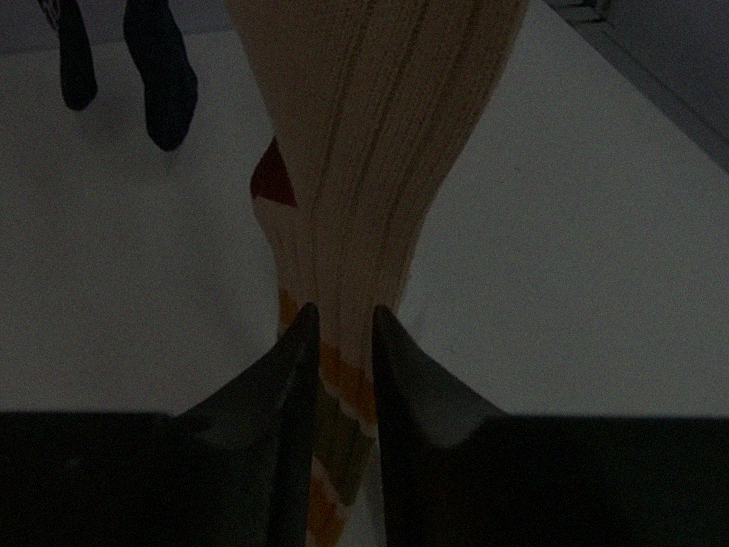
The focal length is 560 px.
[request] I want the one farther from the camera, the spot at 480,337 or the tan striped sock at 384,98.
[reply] the spot at 480,337
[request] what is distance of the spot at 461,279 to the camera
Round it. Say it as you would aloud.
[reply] thirty centimetres
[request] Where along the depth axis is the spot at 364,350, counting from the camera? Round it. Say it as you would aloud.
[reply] fifteen centimetres
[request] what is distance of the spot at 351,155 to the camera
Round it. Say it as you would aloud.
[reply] twelve centimetres
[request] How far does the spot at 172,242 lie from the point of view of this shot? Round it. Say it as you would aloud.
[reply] twenty-nine centimetres
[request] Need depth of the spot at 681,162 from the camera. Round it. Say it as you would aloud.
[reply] thirty-seven centimetres
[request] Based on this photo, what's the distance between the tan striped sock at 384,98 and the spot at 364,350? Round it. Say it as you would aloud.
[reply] seven centimetres
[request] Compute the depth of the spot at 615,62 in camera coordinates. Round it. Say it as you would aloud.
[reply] forty-eight centimetres
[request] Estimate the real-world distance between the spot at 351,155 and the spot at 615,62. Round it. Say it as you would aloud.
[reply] forty-five centimetres
